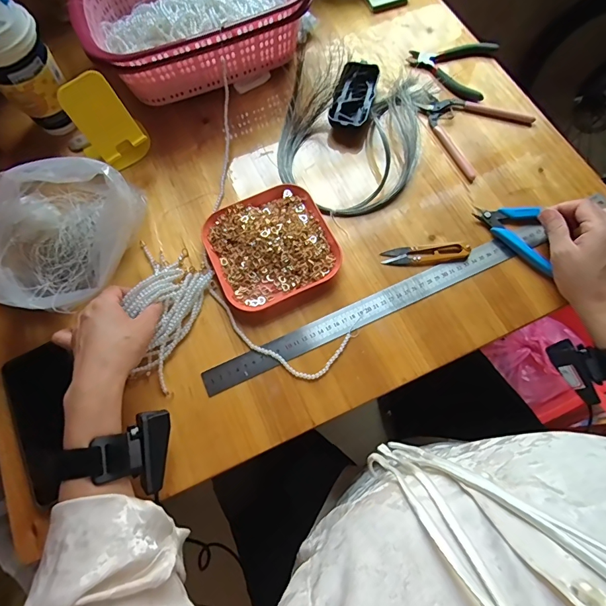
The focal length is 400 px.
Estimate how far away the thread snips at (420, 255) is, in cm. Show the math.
Edge pixels: (382, 259), (470, 251)
Actual size parallel to the image plane ≈ 10.5 cm
Size in pixels = √((470 - 382)² + (259 - 251)²) = 88 px
Depth = focal length · actual size / size in pixels = 400 · 10.5 / 88 = 47.7 cm
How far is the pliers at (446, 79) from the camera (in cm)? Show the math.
Edge pixels: (409, 51), (497, 50)
Actual size parallel to the image plane ≈ 12.6 cm
Size in pixels = √((497 - 409)² + (51 - 50)²) = 88 px
Depth = focal length · actual size / size in pixels = 400 · 12.6 / 88 = 57.3 cm
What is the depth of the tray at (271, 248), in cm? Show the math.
Edge pixels: (214, 272), (326, 223)
Actual size parallel to the image plane ≈ 14.6 cm
Size in pixels = √((326 - 214)² + (272 - 223)²) = 122 px
Depth = focal length · actual size / size in pixels = 400 · 14.6 / 122 = 47.9 cm
